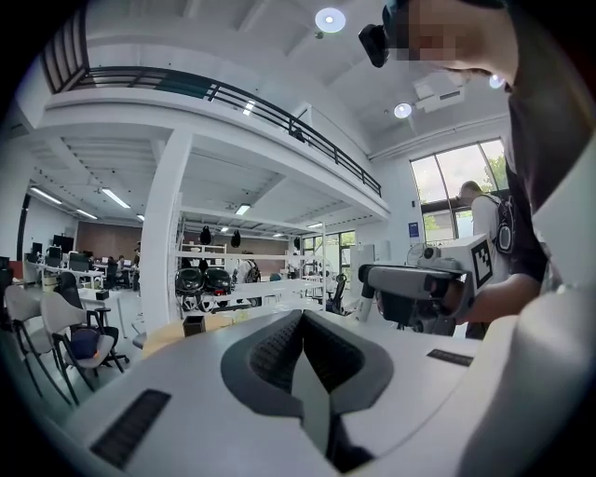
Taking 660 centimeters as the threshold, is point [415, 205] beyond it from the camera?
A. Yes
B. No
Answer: B.
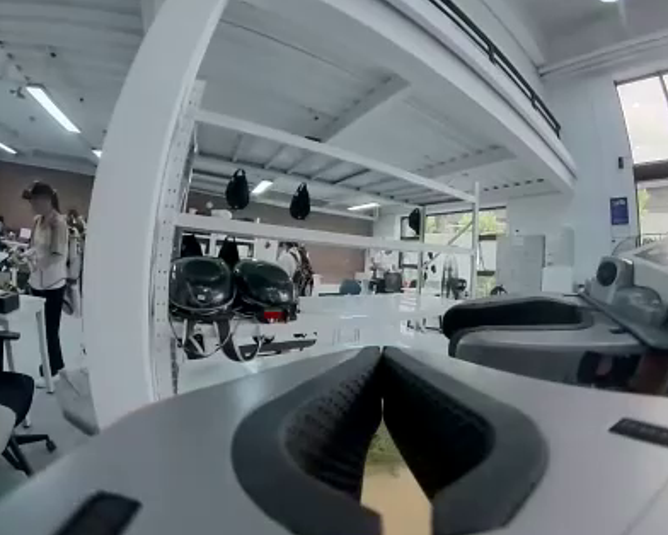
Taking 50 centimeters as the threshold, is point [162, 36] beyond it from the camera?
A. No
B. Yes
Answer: B.
